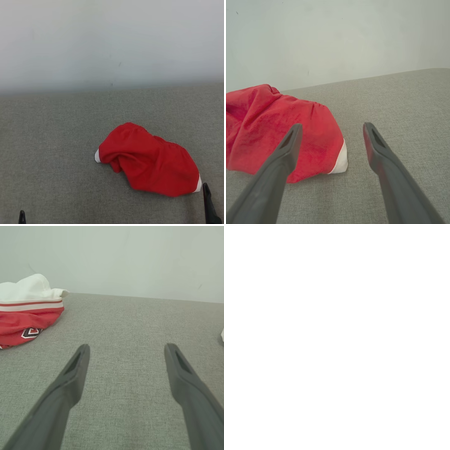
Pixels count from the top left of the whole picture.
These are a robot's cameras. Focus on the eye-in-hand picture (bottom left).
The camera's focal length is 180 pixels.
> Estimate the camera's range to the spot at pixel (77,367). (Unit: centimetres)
9.1 cm
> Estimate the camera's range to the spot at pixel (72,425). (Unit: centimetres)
19.3 cm
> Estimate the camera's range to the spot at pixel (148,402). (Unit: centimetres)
21.2 cm
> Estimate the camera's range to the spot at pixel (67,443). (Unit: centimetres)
18.0 cm
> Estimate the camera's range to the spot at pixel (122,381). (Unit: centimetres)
23.4 cm
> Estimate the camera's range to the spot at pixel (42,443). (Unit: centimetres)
6.0 cm
